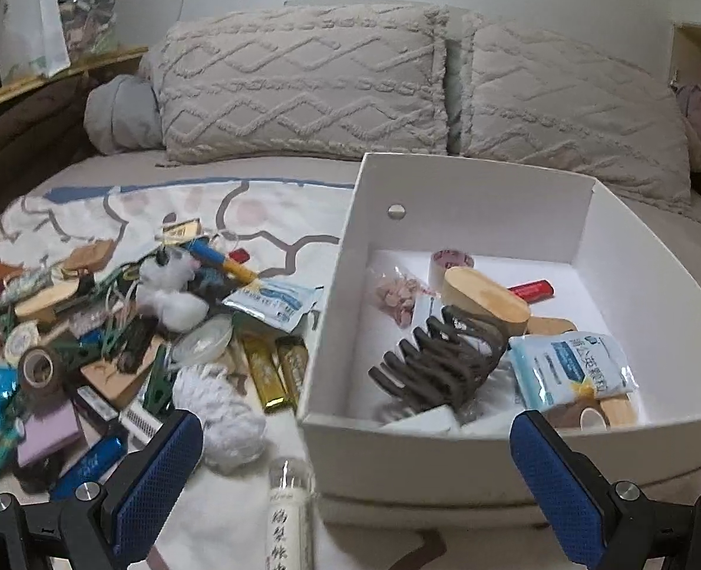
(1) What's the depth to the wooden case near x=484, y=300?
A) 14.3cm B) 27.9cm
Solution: B)
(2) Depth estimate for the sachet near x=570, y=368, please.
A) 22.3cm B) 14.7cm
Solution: A)
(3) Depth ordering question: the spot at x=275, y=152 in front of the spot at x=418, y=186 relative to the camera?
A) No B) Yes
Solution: A)
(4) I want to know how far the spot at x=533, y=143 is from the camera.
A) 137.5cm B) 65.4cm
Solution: B)
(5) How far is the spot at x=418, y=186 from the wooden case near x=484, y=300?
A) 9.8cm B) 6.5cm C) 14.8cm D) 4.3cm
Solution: C)
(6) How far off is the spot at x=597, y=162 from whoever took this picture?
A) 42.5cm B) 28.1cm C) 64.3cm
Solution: C)
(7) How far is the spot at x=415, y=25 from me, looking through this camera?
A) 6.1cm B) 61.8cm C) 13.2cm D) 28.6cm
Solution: B)
